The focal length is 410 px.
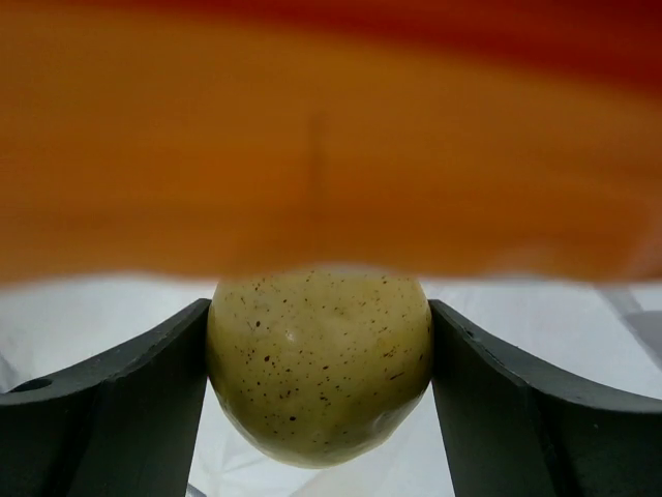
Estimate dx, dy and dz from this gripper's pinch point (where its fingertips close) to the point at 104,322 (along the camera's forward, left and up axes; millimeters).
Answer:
(111, 143, -26)

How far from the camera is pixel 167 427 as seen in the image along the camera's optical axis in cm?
9.7

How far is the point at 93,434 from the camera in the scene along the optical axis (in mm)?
67

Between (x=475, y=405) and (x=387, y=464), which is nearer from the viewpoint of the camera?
(x=475, y=405)

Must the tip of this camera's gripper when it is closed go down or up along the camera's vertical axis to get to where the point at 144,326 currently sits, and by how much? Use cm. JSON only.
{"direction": "down", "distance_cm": 2.8}

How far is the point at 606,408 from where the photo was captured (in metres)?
0.054

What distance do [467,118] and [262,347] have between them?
0.580ft

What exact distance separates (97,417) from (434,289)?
225 mm

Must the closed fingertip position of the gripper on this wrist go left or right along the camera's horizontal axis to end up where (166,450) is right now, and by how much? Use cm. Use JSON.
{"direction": "left", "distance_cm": 3.6}

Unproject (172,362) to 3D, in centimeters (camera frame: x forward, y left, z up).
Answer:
(10.0, 3.9, -2.8)

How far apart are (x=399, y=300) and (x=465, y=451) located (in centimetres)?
4.2

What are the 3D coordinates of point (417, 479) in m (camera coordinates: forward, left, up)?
(0.283, -0.061, -0.160)

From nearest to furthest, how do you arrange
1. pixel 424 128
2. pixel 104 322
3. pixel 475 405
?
pixel 475 405 < pixel 424 128 < pixel 104 322

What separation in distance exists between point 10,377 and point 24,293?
58mm

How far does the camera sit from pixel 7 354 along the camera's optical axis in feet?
0.856

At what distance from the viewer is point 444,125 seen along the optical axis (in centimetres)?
21.9

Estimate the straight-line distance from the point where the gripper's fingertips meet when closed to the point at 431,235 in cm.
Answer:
11.4

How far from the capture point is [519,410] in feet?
0.247

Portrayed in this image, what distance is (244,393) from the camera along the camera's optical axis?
10.2 cm

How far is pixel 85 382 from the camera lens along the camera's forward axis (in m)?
0.074

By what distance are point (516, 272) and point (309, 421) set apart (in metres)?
0.211

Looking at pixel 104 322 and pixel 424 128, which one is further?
pixel 104 322

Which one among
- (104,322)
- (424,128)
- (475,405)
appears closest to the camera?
(475,405)

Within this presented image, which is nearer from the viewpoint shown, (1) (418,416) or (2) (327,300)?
(2) (327,300)

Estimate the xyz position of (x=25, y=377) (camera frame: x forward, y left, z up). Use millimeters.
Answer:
(264, 201, -83)

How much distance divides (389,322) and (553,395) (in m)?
0.044

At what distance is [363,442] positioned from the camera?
108 mm
